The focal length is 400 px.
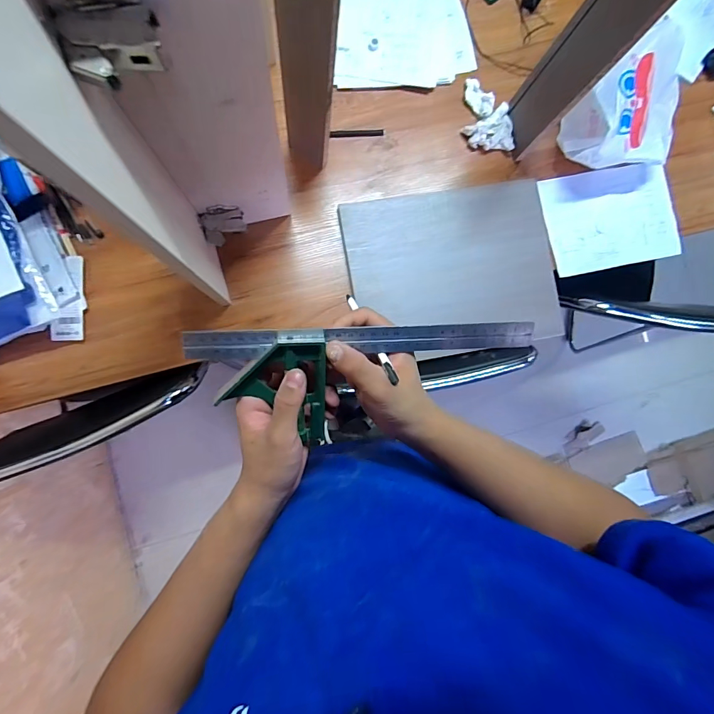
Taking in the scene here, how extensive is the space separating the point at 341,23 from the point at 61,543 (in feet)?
4.535

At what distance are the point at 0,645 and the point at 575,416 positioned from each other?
6.004 feet

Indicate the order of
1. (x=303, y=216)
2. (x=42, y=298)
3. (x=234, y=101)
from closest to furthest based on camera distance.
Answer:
(x=234, y=101)
(x=42, y=298)
(x=303, y=216)

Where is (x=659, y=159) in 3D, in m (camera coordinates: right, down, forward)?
(0.604, -0.396, 0.800)

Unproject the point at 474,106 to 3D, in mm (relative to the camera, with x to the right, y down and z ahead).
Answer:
(241, -514, 824)

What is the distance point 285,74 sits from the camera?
23.33 inches

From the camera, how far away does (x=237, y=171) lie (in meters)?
0.596

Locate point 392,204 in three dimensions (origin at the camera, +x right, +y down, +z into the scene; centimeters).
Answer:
(7.0, -29.9, 78.7)

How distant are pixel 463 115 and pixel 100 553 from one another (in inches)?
58.40

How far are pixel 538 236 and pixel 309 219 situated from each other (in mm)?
466

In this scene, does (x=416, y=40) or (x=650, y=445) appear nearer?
(x=416, y=40)

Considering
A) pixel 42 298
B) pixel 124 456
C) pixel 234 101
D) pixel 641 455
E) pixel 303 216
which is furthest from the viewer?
pixel 641 455

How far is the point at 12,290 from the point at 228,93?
50.8cm

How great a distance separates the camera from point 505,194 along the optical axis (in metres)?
0.811

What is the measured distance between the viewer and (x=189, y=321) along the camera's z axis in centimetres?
76.2

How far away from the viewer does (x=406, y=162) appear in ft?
2.690

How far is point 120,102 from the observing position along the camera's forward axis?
409 mm

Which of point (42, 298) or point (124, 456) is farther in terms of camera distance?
point (124, 456)

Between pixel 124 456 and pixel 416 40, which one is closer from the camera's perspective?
pixel 416 40

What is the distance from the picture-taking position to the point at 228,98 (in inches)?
17.26

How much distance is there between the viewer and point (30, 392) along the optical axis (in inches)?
28.42

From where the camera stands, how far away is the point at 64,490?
43.46 inches

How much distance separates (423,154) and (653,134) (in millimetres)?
448
